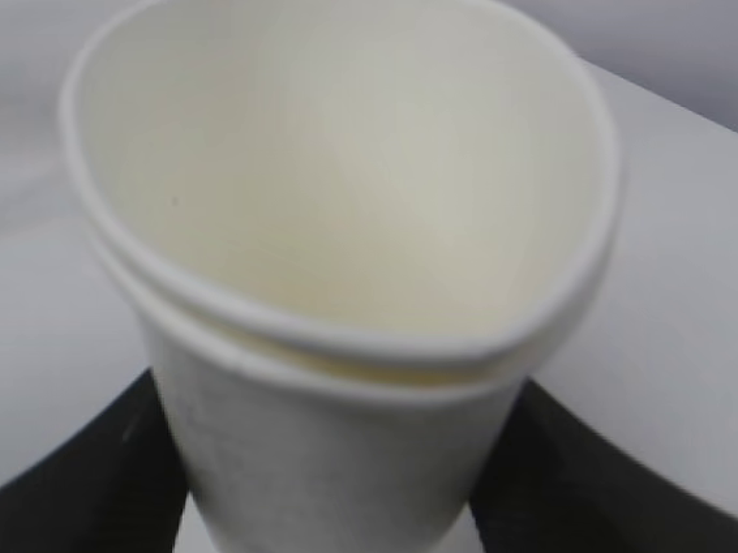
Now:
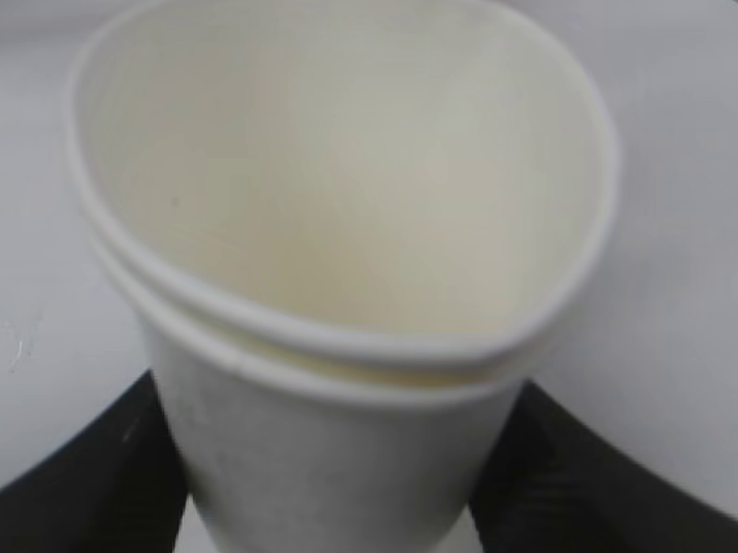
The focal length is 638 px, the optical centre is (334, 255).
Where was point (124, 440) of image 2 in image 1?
on the gripper
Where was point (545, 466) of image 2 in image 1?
on the gripper
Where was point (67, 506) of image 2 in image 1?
on the gripper
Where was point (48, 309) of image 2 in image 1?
out of view
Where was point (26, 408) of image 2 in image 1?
out of view
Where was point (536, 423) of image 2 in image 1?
on the gripper
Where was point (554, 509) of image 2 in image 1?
on the gripper
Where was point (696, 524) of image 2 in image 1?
on the gripper
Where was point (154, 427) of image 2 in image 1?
on the gripper
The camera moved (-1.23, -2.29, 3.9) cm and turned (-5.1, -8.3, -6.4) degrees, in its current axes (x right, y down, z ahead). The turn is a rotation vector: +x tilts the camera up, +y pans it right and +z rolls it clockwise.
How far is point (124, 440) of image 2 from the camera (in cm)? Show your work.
Same point in image 1: it moves with the camera, so can't triangulate
Depth by eye: about 8.5 cm
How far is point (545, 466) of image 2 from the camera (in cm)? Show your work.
Same point in image 1: it moves with the camera, so can't triangulate
Depth by eye: about 8.1 cm
